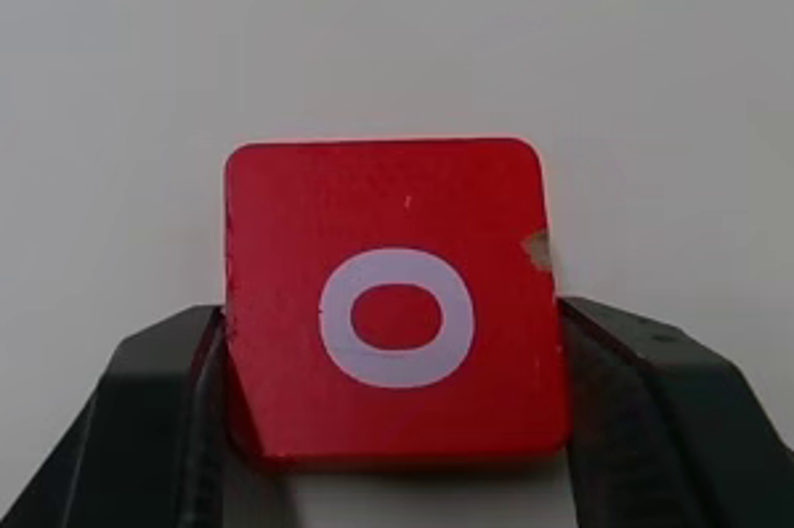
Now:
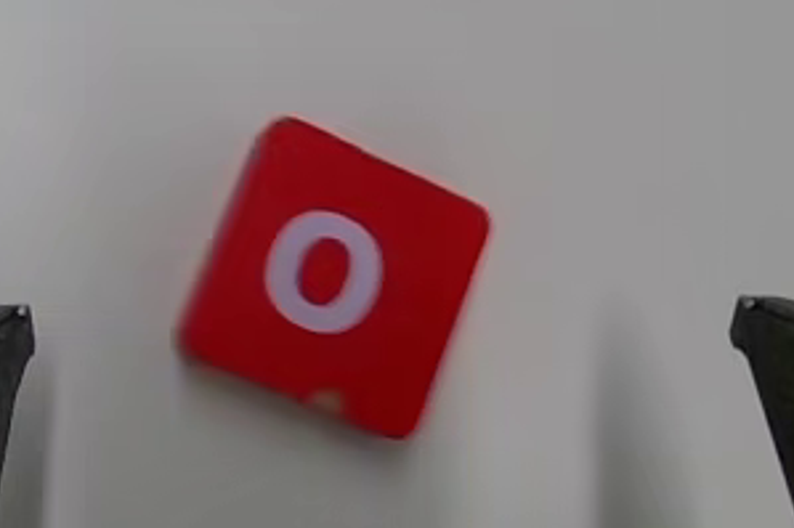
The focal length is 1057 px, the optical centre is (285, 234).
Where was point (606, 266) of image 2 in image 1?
[559, 154]
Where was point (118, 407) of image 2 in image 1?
hidden
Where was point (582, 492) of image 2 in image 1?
hidden
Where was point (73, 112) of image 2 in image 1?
out of view
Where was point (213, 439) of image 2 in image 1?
hidden
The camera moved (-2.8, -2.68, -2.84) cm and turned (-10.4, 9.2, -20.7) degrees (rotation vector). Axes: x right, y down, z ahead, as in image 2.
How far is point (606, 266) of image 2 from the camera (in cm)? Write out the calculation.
Same point in image 1: (559, 154)
Lens distortion: small
Corrected for the turn = (559, 154) rotated by (10.4, -9.2, 20.7) degrees = (435, 38)
Disparity in y = 38 - 266 = -228 px
Pixels from centre = 38 - 234 = -196 px
Depth = (focal length * move down - pixels from centre * move ahead) / disparity = (1057 * (-2.68) - (-196) * (-2.84)) / (-228) = (-2832.76 - 556.64) / (-228) = -3389.4 / (-228) = 14.9 cm
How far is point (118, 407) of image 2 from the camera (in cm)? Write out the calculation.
Same point in image 1: hidden, so can't triangulate
Depth by eye: about 12.9 cm
